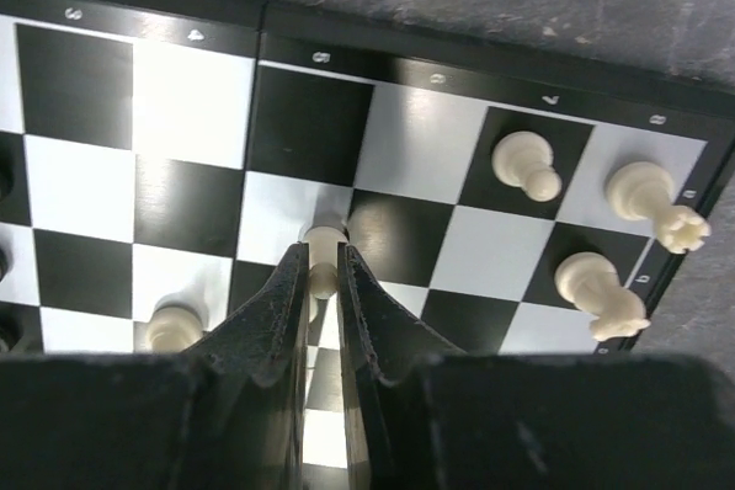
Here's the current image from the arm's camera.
how far from the cream-white pawn located at (324, 264) are the gripper tips right now
Approx. 4 mm.

